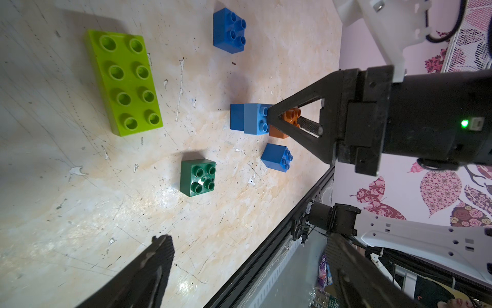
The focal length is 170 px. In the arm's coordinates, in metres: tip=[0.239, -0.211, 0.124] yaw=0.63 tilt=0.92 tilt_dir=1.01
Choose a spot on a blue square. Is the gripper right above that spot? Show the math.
Blue square: at (229, 25)
Where the gripper would land: (156, 190)
Offset right in the picture ~ 0.078 m
Offset up in the picture ~ 0.157 m
Picture right, in the arm's axes = (cos(yaw), sin(yaw)) = (cos(0.63), sin(0.63)) = (0.808, 0.589)
Picture up, in the arm's axes = (-sin(yaw), cos(yaw)) = (-0.589, 0.808)
Move = offset right * picture right + offset up * picture up = 0.078 * (0.808, 0.589) + 0.157 * (-0.589, 0.808) = (-0.029, 0.173) m
New position = tip + move = (0.239, -0.211) + (-0.029, 0.173) = (0.210, -0.038) m
Distance to move = sqrt((-0.029)**2 + 0.173**2) = 0.175 m
Lined up (within 0.02 m)? 0.175 >= 0.02, so no
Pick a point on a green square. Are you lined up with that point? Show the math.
Green square: at (197, 183)
Where the gripper would land: (156, 190)
Offset right in the picture ~ 0.032 m
Offset up in the picture ~ 0.003 m
Picture right, in the arm's axes = (cos(yaw), sin(yaw)) = (cos(0.63), sin(0.63)) = (0.808, 0.589)
Picture up, in the arm's axes = (-sin(yaw), cos(yaw)) = (-0.589, 0.808)
Move = offset right * picture right + offset up * picture up = 0.032 * (0.808, 0.589) + 0.003 * (-0.589, 0.808) = (0.024, 0.021) m
New position = tip + move = (0.239, -0.211) + (0.024, 0.021) = (0.263, -0.190) m
Distance to move = sqrt(0.024**2 + 0.021**2) = 0.032 m
Lined up (within 0.02 m)? 0.032 >= 0.02, so no
